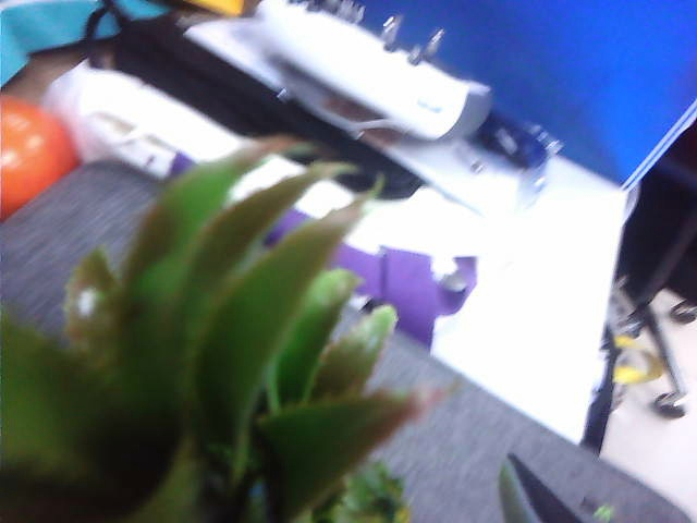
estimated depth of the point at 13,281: 23.7 cm.
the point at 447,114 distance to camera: 33.9 cm.
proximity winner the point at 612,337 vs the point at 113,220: The point at 113,220.
